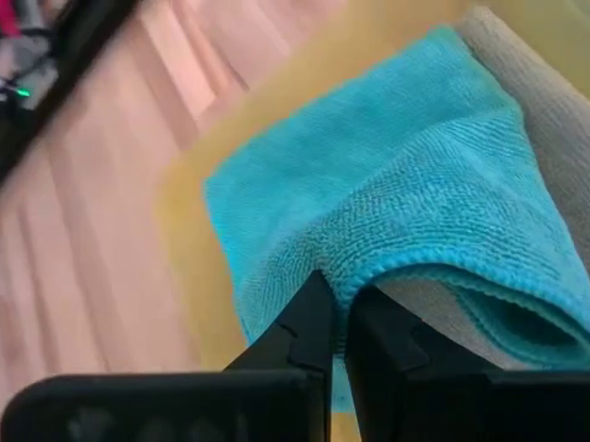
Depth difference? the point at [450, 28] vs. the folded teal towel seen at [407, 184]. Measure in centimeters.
Around 4.5 cm.

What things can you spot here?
A teal cloth, a grey-beige cloth, a yellowish surface, a pinkish wood-look surface, a black gripper, and a dark bar with a small green light near it.

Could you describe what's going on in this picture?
A black gripper is pinching a teal cloth, bunching it up into a raised fold. Beneath it are a grey-beige cloth and a yellowish surface, which rests on a pale, pinkish wood-look surface. A dark bar and a small green light show in the upper left corner.

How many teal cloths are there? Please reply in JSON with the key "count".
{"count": 1}

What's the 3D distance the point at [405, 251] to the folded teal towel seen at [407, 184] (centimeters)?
Around 2.8 cm.

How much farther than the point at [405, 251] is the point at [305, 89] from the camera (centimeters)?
Around 14.7 cm.

